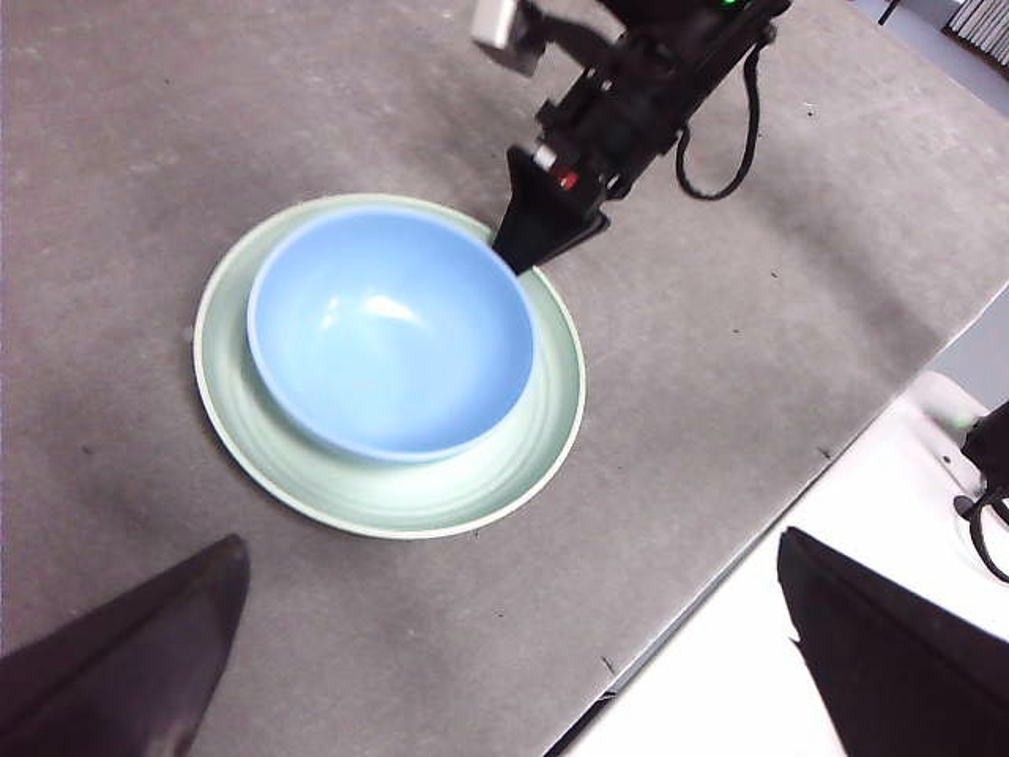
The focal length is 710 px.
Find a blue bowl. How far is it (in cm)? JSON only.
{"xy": [394, 338], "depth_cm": 42.4}
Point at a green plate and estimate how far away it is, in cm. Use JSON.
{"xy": [415, 500], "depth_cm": 37.7}
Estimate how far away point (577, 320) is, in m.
0.486
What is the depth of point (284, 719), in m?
0.312
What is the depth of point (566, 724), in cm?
34.1
